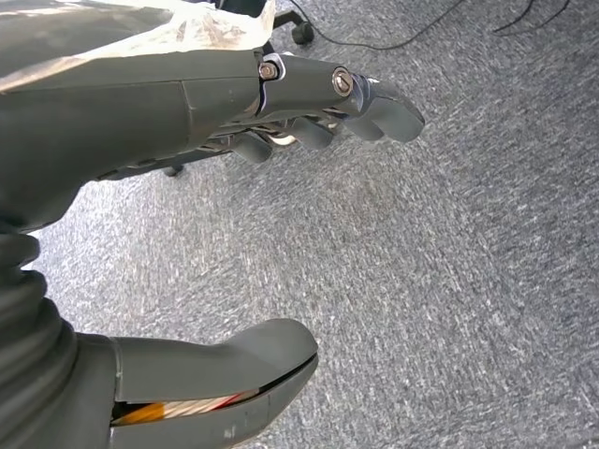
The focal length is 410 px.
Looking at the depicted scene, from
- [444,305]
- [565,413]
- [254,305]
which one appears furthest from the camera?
[254,305]

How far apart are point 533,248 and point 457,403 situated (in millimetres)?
253

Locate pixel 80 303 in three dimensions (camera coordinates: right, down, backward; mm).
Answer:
(-635, 230, -1189)

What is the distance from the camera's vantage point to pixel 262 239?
2.958ft

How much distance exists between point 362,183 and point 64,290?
1010 mm

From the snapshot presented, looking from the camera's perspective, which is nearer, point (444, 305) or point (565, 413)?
point (565, 413)

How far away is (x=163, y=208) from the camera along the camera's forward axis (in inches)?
45.77

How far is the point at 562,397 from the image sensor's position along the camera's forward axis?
1.643ft

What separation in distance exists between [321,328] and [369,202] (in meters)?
0.26

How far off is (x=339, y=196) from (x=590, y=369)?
1.653 ft

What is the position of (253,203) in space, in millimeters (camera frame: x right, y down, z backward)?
(-109, -50, -966)

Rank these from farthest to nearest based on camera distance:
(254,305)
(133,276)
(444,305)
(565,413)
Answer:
(133,276) → (254,305) → (444,305) → (565,413)

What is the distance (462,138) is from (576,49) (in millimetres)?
239

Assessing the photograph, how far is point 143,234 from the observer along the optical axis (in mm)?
1164

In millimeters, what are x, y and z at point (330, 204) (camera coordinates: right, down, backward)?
(65, -41, -839)

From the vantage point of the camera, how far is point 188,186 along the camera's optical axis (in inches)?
44.79

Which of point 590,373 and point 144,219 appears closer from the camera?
point 590,373

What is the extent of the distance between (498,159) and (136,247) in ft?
3.11

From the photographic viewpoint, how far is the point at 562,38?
2.318ft

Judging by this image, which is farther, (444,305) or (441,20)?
(441,20)

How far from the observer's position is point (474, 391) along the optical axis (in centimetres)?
55.8

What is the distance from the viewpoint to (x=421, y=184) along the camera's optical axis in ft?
2.44

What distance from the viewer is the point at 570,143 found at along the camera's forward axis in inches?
24.58
